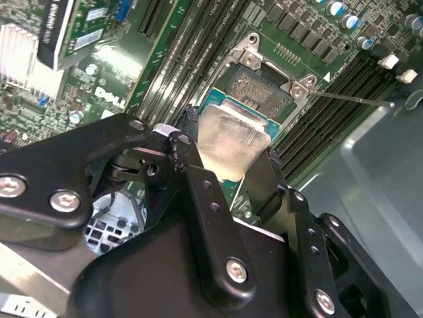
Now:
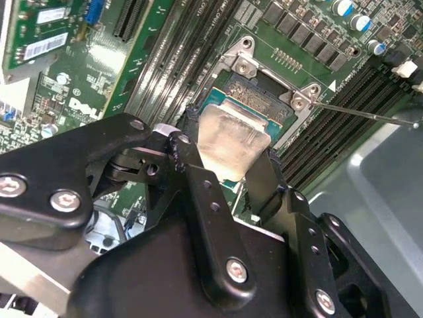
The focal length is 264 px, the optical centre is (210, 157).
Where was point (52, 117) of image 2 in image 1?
[79, 104]
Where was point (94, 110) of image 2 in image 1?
[117, 98]
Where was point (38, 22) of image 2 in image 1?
[87, 19]
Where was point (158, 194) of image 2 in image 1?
on the gripper
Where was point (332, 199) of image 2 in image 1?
[327, 179]
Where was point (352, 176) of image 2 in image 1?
[346, 159]
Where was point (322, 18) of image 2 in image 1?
[317, 17]
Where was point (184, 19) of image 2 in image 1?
[199, 18]
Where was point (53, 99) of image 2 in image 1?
[81, 88]
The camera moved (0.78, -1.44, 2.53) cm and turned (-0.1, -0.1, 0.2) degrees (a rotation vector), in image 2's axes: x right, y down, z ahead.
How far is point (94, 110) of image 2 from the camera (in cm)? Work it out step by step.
In image 1: (117, 98)
Lens distortion: small
Corrected for the turn = (117, 98) rotated by (0.1, 0.1, -0.2) degrees = (117, 98)
Shift in x = 117 − 94 = 23 px
Pixels from centre = 117 − 210 = -93 px
Depth = (focal length × move right − pixels from centre × move ahead) ÷ shift = (264 × 0.78 − (-93) × 2.53) ÷ 23 = (205.92 − (-235.29)) ÷ 23 = 441.21 ÷ 23 = 19.2 cm
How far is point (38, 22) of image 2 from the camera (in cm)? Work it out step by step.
In image 1: (87, 19)
Lens distortion: small
Corrected for the turn = (87, 19) rotated by (0.1, 0.1, -0.2) degrees = (87, 19)
Shift in x = 87 − 38 = 49 px
Pixels from centre = 87 − 210 = -123 px
Depth = (focal length × move right − pixels from centre × move ahead) ÷ shift = (264 × 0.78 − (-123) × 2.53) ÷ 49 = (205.92 − (-311.19)) ÷ 49 = 517.11 ÷ 49 = 10.6 cm
